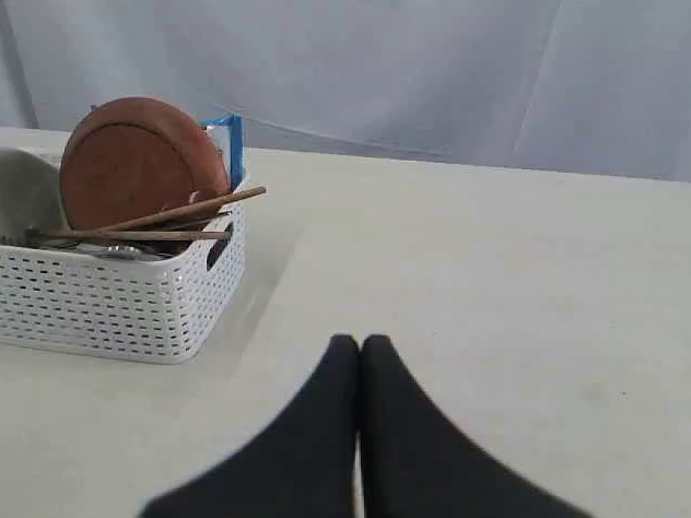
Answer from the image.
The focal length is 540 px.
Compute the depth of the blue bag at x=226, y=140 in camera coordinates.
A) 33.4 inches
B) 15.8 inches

B

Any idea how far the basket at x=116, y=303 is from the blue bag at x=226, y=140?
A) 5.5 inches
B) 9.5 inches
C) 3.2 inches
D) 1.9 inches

A

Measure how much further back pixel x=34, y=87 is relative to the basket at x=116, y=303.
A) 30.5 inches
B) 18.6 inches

A

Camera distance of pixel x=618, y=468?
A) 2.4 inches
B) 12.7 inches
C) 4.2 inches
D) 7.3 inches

B

